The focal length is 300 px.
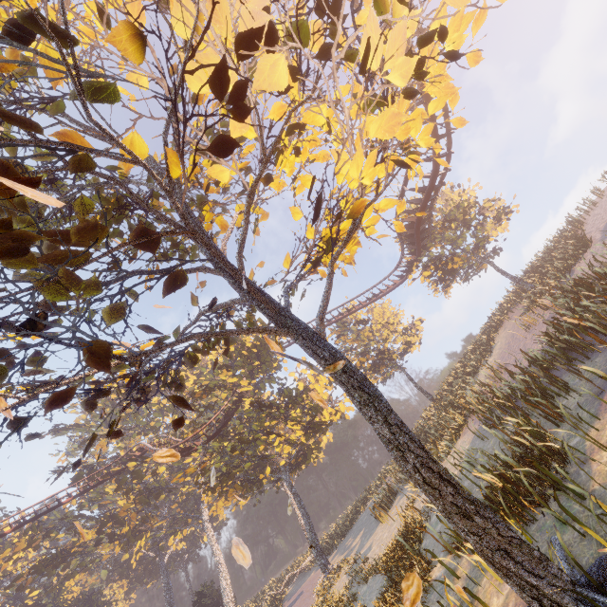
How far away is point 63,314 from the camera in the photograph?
3246mm

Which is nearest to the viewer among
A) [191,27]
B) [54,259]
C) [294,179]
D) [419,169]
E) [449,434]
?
[54,259]

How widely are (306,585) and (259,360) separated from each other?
20320 mm

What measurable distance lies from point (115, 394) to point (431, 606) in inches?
2182

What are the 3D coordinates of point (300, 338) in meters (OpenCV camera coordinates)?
(-0.05, 0.55, 4.79)

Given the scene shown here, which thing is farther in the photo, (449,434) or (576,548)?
(449,434)

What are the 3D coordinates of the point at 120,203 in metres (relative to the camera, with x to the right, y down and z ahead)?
(-4.52, -2.48, 7.52)

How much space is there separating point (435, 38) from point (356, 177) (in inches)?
116

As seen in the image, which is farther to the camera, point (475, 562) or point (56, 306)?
point (475, 562)

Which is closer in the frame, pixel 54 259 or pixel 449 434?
pixel 54 259

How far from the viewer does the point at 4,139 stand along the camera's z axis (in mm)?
2242

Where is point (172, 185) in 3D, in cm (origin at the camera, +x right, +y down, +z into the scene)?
(-138, -124, 319)

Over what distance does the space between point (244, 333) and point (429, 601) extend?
8.86m

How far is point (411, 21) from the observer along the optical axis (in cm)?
362

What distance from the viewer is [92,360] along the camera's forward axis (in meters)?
3.67

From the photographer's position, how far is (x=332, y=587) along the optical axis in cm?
1850

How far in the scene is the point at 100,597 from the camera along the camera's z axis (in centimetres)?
4206

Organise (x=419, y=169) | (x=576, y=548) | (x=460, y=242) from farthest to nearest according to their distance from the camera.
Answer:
(x=460, y=242) > (x=419, y=169) > (x=576, y=548)

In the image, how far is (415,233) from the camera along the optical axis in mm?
20094

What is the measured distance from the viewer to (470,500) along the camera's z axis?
3986 mm

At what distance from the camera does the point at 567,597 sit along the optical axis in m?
3.55

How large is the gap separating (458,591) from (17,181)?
369 centimetres

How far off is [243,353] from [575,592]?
26861 mm
